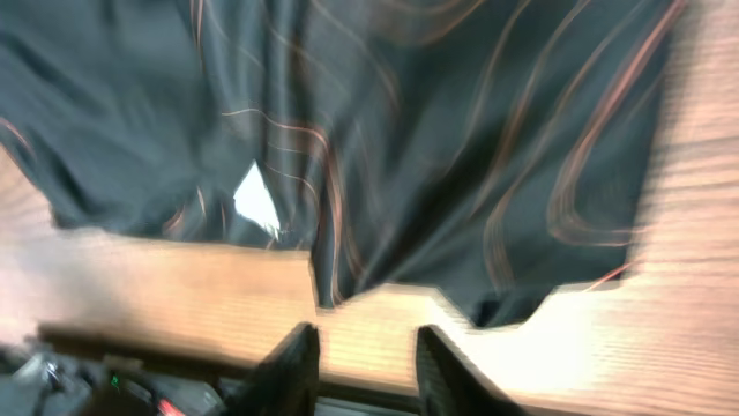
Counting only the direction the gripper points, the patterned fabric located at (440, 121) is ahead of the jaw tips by 80 millimeters.
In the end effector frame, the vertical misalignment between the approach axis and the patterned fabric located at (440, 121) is 39 millimeters up.
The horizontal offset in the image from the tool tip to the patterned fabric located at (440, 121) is 30 millimeters to the right.
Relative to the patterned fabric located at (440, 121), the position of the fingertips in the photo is lower.
